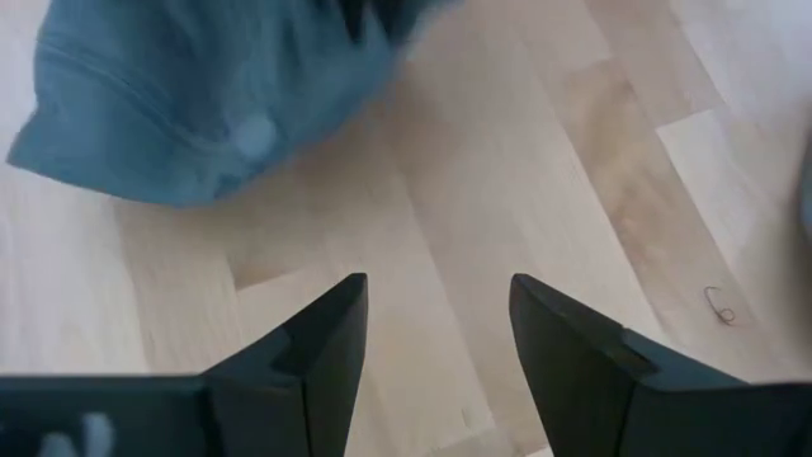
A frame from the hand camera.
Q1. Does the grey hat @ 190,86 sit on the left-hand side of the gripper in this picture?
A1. Yes.

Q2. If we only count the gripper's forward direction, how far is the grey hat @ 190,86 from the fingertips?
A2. 7.7 cm or so.

